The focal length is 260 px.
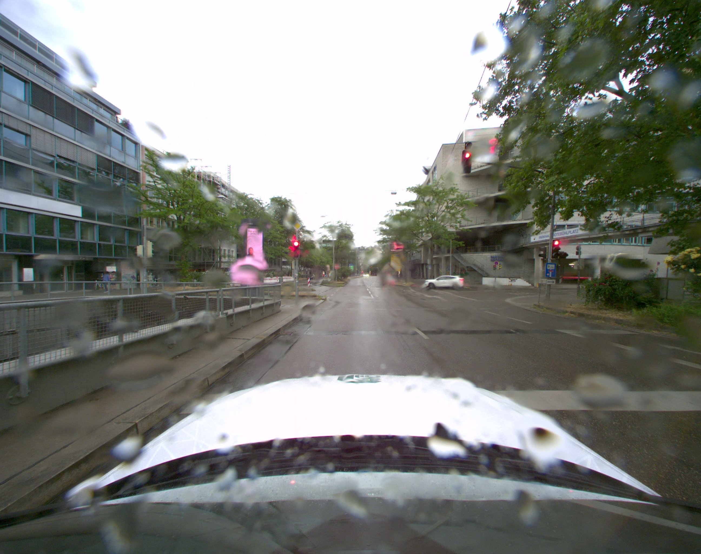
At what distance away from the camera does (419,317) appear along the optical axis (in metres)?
9.74

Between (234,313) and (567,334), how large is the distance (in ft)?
27.7

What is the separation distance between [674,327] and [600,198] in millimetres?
9355

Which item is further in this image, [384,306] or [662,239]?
[662,239]

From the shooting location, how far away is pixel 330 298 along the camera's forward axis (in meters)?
17.6

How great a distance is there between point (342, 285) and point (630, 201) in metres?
29.7

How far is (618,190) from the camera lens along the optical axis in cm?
863

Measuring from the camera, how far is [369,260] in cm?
4210

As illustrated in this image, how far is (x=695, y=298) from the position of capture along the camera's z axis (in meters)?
6.96

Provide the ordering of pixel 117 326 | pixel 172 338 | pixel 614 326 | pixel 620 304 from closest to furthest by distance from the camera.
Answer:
pixel 117 326 < pixel 172 338 < pixel 614 326 < pixel 620 304

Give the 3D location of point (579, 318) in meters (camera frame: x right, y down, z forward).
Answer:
(7.79, 1.47, 9.12)

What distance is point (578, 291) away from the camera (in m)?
10.9

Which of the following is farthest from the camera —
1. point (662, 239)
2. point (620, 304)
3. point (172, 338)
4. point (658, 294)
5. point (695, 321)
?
point (662, 239)

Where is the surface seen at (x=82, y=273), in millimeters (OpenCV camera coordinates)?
(-24370, -199, 23380)

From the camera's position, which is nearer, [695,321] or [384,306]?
[695,321]

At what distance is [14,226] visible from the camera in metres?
18.7

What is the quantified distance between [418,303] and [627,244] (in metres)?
36.4

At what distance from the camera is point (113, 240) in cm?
2524

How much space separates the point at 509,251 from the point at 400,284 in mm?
16057

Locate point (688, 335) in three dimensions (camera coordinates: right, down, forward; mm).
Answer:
(8173, 1458, 6441)

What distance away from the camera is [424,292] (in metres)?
24.9

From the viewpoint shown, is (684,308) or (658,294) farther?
(658,294)

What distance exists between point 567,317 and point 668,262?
3.03m
